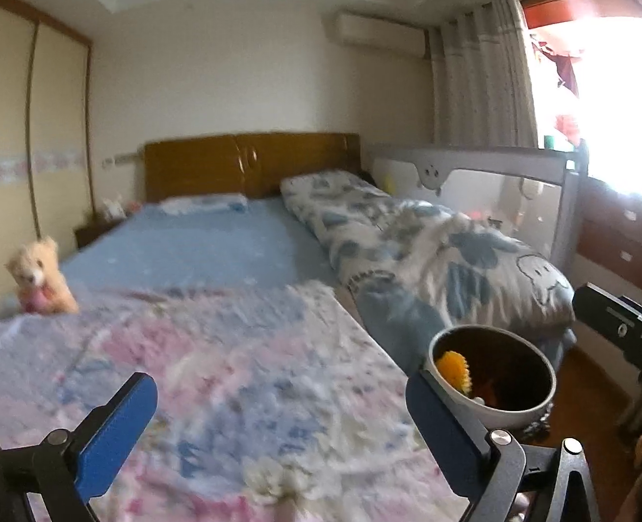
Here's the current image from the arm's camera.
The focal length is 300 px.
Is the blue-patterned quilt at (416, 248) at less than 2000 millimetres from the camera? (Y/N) Y
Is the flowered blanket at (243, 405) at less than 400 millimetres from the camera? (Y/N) Y
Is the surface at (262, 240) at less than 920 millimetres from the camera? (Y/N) N
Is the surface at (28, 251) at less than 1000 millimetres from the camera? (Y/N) Y
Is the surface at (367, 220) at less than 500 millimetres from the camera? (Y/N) N
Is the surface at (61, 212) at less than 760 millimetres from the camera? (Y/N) N
